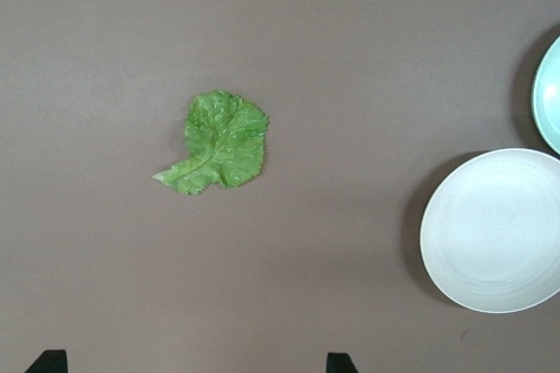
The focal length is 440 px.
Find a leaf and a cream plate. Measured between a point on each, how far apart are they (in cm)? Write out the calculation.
Leaf: at (226, 127), depth: about 59.0 cm
Cream plate: at (500, 240), depth: about 59.8 cm
Offset in the image plane: about 40.6 cm
Depth offset = 59.8 - 59.0 = 0.8 cm
Total distance = sqrt(offset in the image plane^2 + depth offset^2) = sqrt(40.6^2 + 0.8^2) = 40.6 cm
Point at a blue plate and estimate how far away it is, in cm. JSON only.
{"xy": [558, 79], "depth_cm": 55.7}
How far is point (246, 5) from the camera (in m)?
0.569
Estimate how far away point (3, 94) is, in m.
0.601
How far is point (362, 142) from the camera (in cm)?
59.3
